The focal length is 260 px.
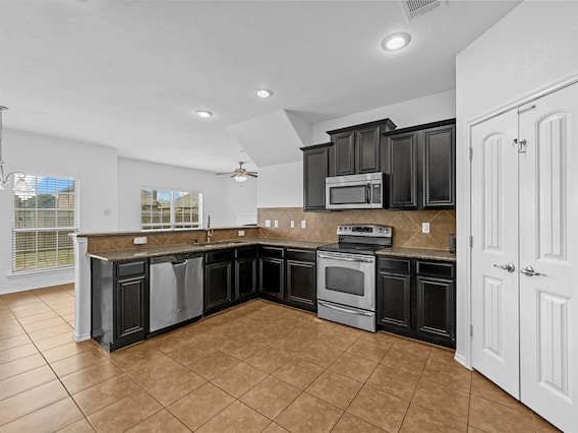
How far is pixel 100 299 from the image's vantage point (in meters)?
2.97

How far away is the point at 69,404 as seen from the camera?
6.55ft

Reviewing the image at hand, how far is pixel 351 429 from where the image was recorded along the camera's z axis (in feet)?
5.39

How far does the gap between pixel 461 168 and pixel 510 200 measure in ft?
1.81

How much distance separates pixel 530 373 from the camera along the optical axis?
1.73 metres

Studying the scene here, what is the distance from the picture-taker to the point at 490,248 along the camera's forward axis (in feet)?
6.71

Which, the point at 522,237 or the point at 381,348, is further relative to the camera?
the point at 381,348

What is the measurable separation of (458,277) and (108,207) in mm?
6824

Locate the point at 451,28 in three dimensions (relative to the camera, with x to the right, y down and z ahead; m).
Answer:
(1.31, -1.51, 2.04)

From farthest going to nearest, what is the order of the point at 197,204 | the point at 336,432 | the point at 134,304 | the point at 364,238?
the point at 197,204 → the point at 364,238 → the point at 134,304 → the point at 336,432

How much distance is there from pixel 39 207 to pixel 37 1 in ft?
15.9

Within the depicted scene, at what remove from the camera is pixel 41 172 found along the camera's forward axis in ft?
17.3

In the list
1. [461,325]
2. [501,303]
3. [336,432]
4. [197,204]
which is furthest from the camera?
[197,204]

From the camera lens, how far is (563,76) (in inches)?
59.4

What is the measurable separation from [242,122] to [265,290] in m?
2.75

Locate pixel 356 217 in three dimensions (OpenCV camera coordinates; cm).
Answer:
(103, 1, 389)

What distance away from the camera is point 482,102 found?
2120mm

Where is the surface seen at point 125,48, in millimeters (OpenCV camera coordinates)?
(-1434, -1489, 2406)

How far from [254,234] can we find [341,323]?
252 centimetres

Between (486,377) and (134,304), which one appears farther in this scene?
(134,304)

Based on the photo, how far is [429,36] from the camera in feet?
6.95

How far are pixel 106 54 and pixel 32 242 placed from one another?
4.64 metres

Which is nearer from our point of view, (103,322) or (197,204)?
(103,322)
